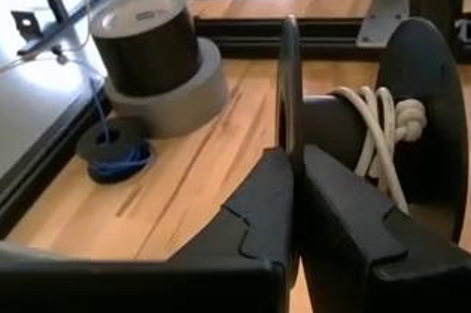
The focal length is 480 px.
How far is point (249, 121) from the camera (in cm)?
52.2
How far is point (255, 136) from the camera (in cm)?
49.9
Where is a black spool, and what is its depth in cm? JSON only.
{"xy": [142, 26], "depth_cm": 48.0}
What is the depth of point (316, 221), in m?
0.08
